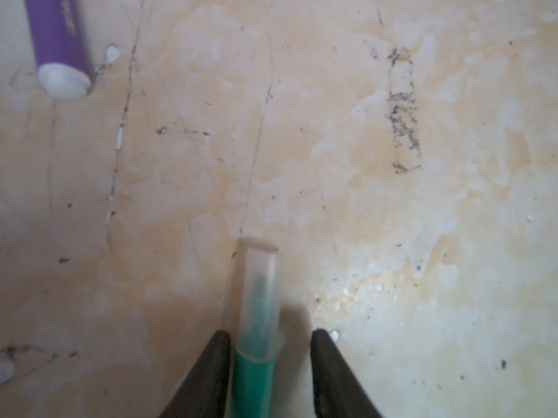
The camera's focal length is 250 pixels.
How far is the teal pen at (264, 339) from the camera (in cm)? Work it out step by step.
Real size ≈ 1.9 cm
Edges: (238, 337), (283, 342)
Apparent size = √((283 − 238)² + (342 − 337)²) = 45 px
Depth = focal length × real size / apparent size = 250 × 1.9 / 45 = 10.6 cm
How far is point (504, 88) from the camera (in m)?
0.123
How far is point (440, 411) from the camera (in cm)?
10.7
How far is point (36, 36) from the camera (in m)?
0.085
